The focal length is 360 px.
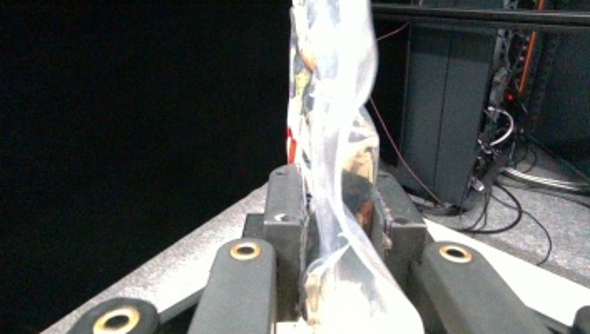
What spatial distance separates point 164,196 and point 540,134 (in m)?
1.503

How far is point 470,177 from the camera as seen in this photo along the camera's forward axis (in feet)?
4.204

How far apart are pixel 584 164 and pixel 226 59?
4.414 ft

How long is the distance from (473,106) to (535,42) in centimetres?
56.8

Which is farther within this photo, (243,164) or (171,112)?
(243,164)

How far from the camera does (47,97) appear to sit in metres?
0.721

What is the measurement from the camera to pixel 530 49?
1433 millimetres

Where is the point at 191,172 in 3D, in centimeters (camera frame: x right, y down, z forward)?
(-28.6, 1.6, 100.2)

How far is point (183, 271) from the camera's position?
0.933 metres

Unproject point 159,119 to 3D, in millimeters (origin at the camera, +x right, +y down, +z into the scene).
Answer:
(-334, -118, 893)

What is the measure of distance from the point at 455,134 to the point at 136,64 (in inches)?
39.10

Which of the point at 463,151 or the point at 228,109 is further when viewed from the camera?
the point at 463,151

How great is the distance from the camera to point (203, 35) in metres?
0.910

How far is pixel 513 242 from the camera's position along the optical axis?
1.274m

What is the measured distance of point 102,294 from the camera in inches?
35.07

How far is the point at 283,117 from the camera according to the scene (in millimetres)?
1178
